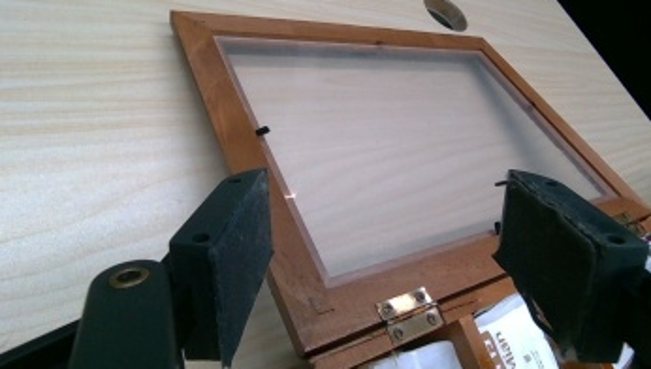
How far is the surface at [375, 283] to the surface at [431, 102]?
18.9 centimeters
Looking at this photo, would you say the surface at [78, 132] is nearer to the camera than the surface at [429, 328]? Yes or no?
No
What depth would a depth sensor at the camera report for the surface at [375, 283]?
15.2 centimeters
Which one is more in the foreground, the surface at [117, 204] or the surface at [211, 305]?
The surface at [211, 305]
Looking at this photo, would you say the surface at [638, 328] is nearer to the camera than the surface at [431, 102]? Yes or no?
Yes
